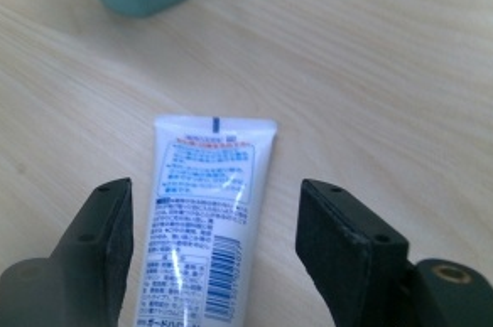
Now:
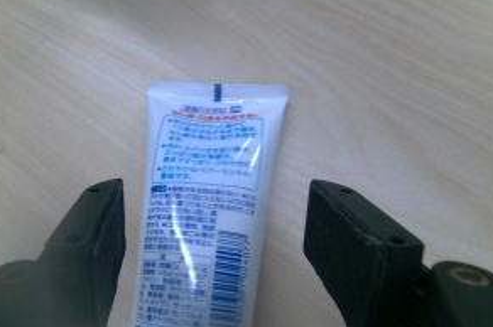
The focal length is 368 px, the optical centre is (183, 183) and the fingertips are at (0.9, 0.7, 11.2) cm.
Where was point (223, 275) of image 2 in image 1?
[218, 274]
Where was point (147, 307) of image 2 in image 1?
[149, 302]
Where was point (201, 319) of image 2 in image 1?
[198, 311]
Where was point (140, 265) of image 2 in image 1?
[144, 266]
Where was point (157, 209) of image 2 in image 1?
[161, 218]
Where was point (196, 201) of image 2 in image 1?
[196, 211]
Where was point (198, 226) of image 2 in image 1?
[197, 231]
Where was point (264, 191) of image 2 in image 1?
[254, 205]
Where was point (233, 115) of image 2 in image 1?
[229, 143]
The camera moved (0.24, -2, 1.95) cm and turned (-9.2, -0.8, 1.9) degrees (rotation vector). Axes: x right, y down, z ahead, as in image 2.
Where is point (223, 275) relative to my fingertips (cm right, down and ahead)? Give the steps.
Same point in image 1: (218, 274)
Lens distortion: small
Corrected for the turn = (218, 274) rotated by (9.2, 0.8, -1.9) degrees = (224, 212)
Parallax in y = 212 - 275 = -63 px
Pixels from centre = 212 - 183 = 29 px
Depth = (focal length · move down - pixels from centre · move ahead) / parallax = (368 · (-2) - 29 · 1.95) / (-63) = (-736 - 56.55) / (-63) = -792.55 / (-63) = 12.6 cm
Right of the camera = (x - centre x) · depth / focal length = (223 - 183) · 12.6 / 368 = 1.4 cm
Down from the camera = (y - centre y) · depth / focal length = (275 - 183) · 12.6 / 368 = 3.1 cm
From the fingertips = (right, down, depth) - fingertips = (1.4, 3.1, 12.6) - (0.9, 0.7, 11.2) = (0.5, 2.4, 1.4) cm
Between the fingers? no
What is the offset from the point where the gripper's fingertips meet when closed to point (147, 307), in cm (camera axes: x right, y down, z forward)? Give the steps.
Same point in image 1: (149, 302)
Lens distortion: small
Corrected for the turn = (149, 302) rotated by (9.2, 0.8, -1.9) degrees = (158, 240)
Parallax in y = 240 - 307 = -67 px
Pixels from centre = 240 - 183 = 57 px
Depth = (focal length · move down - pixels from centre · move ahead) / parallax = (368 · (-2) - 57 · 1.95) / (-67) = (-736 - 111.15) / (-67) = -847.15 / (-67) = 12.6 cm
Right of the camera = (x - centre x) · depth / focal length = (147 - 183) · 12.6 / 368 = -1.2 cm
Down from the camera = (y - centre y) · depth / focal length = (307 - 183) · 12.6 / 368 = 4.2 cm
From the fingertips = (right, down, depth) - fingertips = (-1.2, 4.2, 12.6) - (0.9, 0.7, 11.2) = (-2.1, 3.5, 1.4) cm
Between the fingers? no
